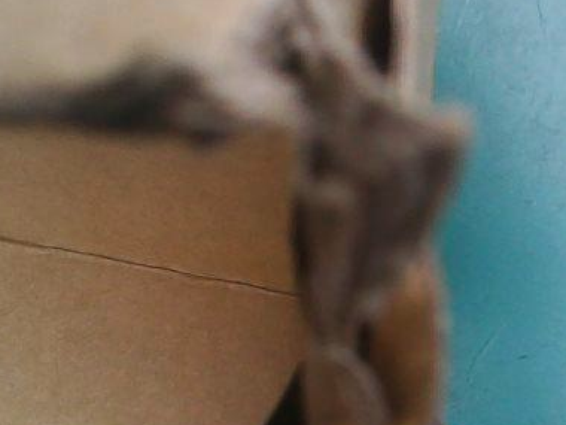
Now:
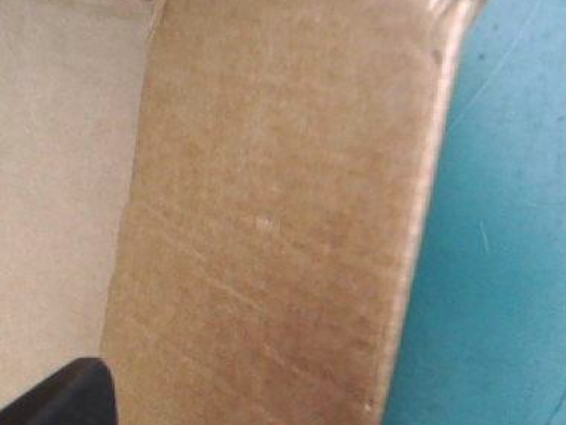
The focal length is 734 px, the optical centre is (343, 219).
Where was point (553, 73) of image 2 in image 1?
out of view
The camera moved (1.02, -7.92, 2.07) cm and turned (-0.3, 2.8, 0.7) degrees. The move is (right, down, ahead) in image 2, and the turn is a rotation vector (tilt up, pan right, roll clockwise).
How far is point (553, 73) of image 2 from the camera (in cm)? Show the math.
Match in image 1: out of view, so can't triangulate
Estimated depth ≈ 22.4 cm
